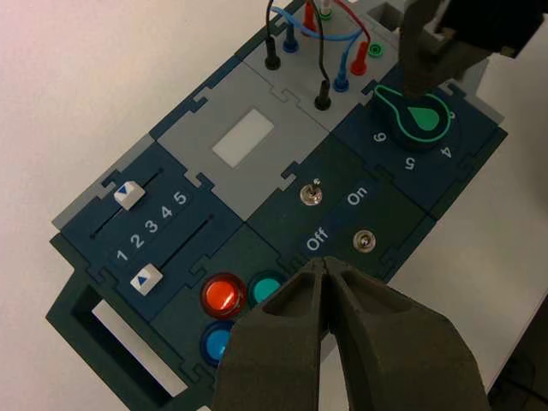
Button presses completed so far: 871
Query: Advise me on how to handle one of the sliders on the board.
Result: Grip the white slider cap lightly and move it straight along its slot without forcing it past either end.
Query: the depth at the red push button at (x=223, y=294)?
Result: Roughly 26.0 cm.
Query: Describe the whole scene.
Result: A board made of interlocking dark green, dark blue and grey panels lies at an angle on a pale surface. It carries two white-capped sliders, round coloured buttons, a metal toggle switch, a green dial and several cables with coloured plugs. Dark gripper fingers reach in from the bottom edge, and another dark object partly covers the top right.
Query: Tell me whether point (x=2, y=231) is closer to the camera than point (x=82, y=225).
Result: no
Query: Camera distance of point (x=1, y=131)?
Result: It's about 40.5 cm away.
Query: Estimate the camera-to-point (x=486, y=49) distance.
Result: Maybe 14.1 cm.
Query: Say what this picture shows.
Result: It shows a gripper above a dark green, blue and grey task board with buttons, sliders, switches, a dial and plugged-in cables on a pale surface.
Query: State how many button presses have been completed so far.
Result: So far, 871 button presses have been completed.
